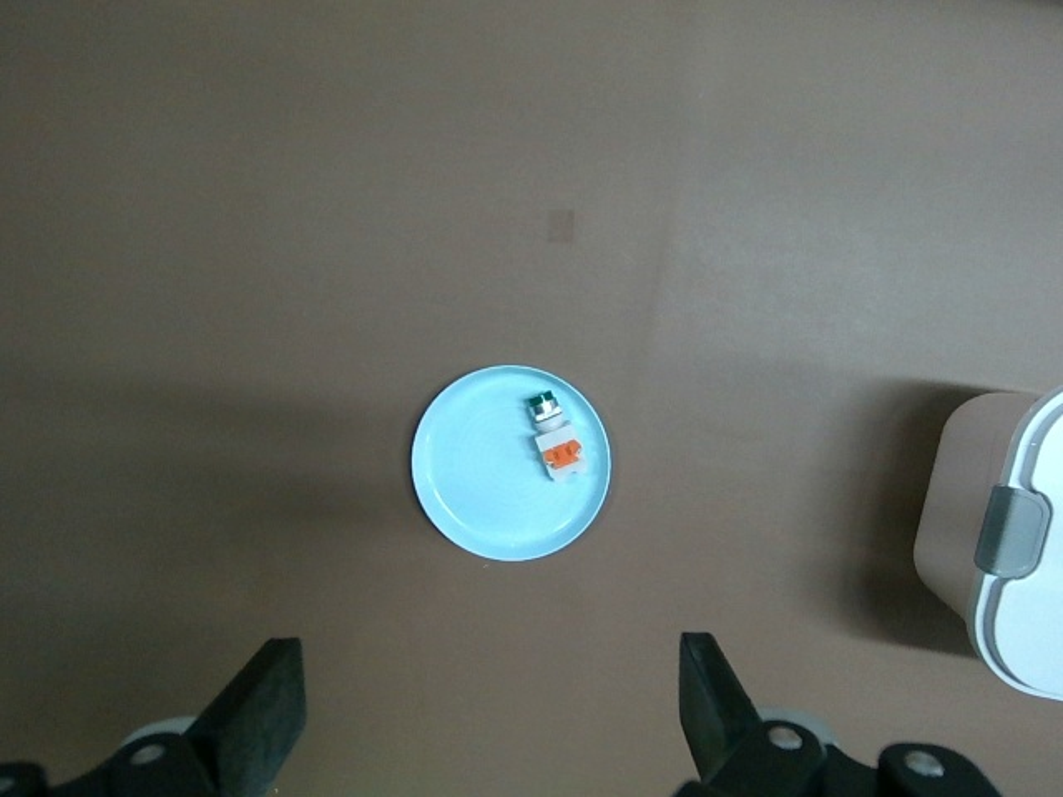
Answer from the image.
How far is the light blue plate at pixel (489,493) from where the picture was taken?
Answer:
61.3 cm
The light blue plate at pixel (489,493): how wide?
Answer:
18.4 cm
